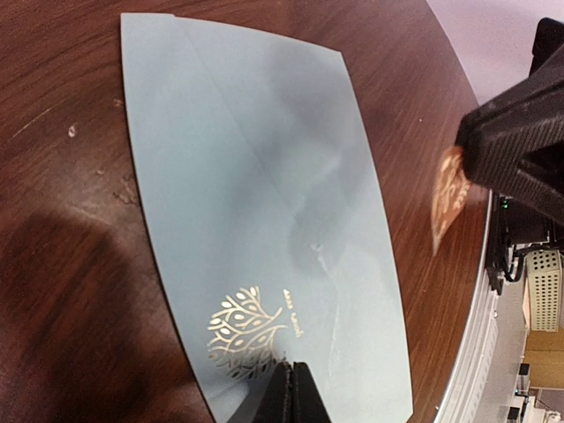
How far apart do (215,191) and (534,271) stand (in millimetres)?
707

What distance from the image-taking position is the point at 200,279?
83 mm

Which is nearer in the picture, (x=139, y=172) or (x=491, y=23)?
(x=139, y=172)

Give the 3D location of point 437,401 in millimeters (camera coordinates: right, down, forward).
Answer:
(119, 146, 175)

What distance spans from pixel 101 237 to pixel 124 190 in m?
0.014

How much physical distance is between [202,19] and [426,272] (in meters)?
0.183

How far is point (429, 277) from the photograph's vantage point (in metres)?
0.174

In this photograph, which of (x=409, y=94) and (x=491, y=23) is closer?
(x=409, y=94)

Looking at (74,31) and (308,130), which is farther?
(308,130)

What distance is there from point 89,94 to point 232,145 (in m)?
0.049

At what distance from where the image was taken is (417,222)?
170 millimetres

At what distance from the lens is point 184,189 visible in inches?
3.30

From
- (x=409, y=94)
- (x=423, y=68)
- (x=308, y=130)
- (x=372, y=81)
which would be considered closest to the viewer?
(x=308, y=130)

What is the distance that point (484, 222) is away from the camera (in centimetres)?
28.2

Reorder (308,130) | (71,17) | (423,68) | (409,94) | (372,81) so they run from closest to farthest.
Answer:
(71,17), (308,130), (372,81), (409,94), (423,68)

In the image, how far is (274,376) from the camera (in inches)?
3.10

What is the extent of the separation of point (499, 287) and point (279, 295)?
32.2 cm

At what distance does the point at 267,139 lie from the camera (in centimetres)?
10.6

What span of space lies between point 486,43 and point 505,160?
1.447ft

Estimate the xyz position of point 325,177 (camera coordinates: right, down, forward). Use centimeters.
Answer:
(1.8, -1.4, 12.2)

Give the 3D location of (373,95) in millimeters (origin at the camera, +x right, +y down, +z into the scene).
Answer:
(53, -68, 159)

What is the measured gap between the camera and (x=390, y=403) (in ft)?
0.442

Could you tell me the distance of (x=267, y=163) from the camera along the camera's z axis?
10.4 centimetres
